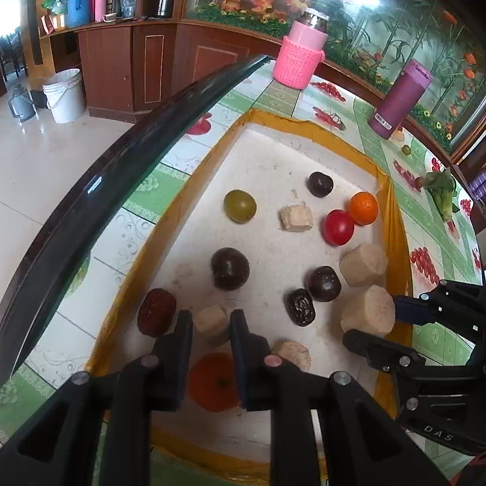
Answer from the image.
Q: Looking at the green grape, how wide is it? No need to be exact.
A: 3 centimeters
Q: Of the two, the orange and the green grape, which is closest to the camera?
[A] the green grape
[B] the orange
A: B
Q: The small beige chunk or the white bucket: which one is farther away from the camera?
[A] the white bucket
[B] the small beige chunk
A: A
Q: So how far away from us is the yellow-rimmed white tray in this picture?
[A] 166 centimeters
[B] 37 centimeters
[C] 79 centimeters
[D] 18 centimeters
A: D
